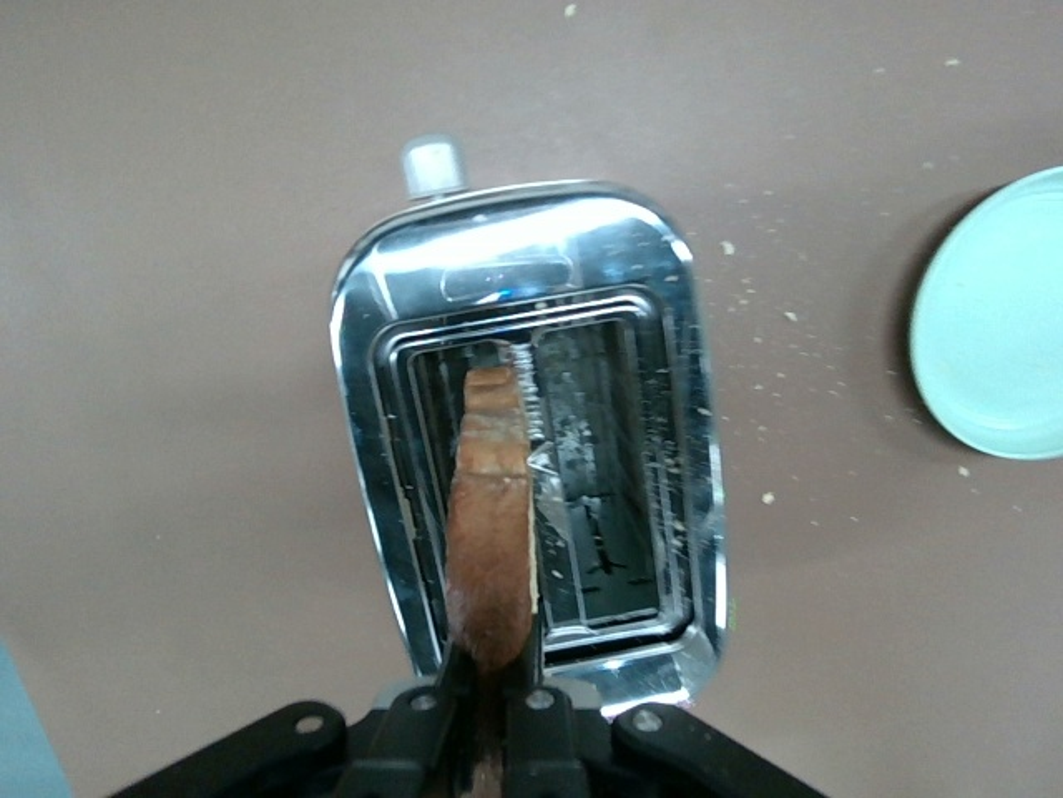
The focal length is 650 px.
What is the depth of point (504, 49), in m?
0.393
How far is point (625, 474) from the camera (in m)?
0.277
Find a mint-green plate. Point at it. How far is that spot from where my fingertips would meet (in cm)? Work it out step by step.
Where the fingertips would meet: pixel (496, 649), depth ≈ 16.4 cm
Mint-green plate: pixel (987, 316), depth ≈ 44.8 cm
Ahead = object depth - fingertip depth = 44.8 - 16.4 = 28.4 cm
Right of the fingertips ≈ 32.7 cm
Down from the fingertips ≈ -12.5 cm
Distance = √(ahead² + right² + down²) = √(28.4² + 32.7² + (-12.5)²) = 45.1 cm
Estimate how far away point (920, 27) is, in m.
0.404
